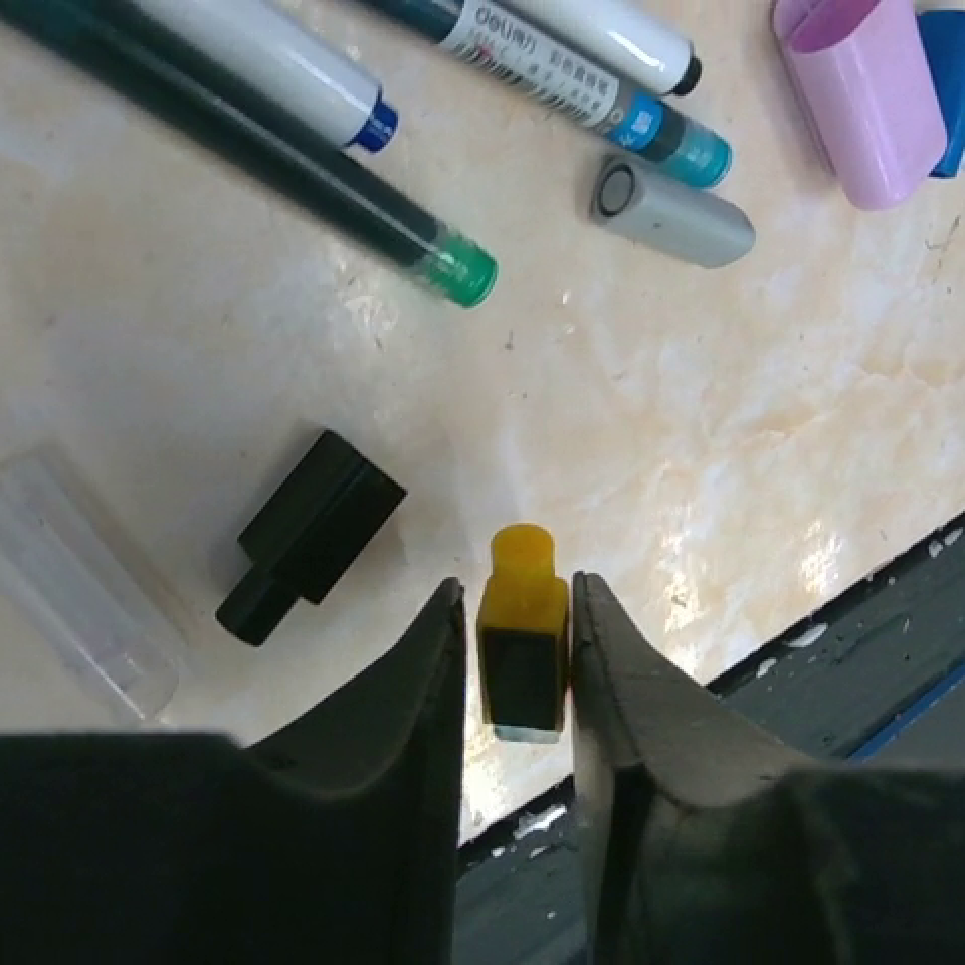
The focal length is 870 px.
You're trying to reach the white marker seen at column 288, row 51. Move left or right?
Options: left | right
left
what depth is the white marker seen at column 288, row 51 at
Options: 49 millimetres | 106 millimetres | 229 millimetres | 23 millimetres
106 millimetres
